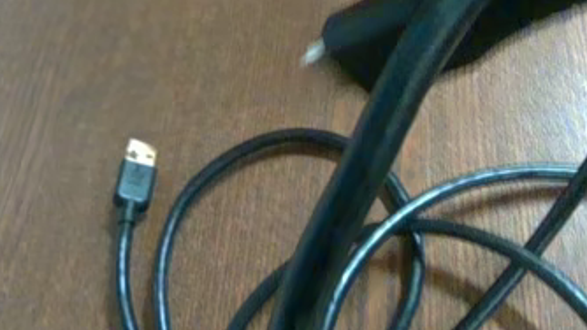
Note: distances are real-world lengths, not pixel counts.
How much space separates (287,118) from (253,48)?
0.045 m

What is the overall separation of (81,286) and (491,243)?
15.8 cm

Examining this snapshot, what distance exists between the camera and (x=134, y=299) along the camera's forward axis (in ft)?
0.716

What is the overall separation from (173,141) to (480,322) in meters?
0.147

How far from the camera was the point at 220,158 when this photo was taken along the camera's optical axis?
236 millimetres

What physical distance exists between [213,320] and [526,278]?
0.108m

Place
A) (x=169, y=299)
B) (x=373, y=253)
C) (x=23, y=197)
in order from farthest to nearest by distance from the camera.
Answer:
(x=23, y=197)
(x=169, y=299)
(x=373, y=253)

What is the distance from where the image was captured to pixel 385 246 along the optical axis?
7.88 inches

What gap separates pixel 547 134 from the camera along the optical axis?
204mm

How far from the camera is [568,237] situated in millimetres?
184

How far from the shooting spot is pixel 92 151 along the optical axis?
0.263 meters

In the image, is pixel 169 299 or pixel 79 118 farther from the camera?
pixel 79 118

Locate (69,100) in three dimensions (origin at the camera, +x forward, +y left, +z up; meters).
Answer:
(0.284, 0.111, 0.032)

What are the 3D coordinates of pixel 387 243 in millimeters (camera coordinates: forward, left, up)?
(200, -33, -28)

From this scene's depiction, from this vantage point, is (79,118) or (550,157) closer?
(550,157)

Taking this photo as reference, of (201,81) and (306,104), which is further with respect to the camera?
(201,81)

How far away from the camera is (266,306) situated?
20.2cm

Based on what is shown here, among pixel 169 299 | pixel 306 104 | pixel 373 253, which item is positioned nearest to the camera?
pixel 373 253

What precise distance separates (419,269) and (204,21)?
165 millimetres

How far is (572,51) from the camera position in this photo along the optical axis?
0.218 m

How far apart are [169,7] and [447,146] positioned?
0.164 metres

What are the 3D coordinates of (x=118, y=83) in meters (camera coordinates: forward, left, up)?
(0.280, 0.086, 0.040)

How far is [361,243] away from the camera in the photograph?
0.191m
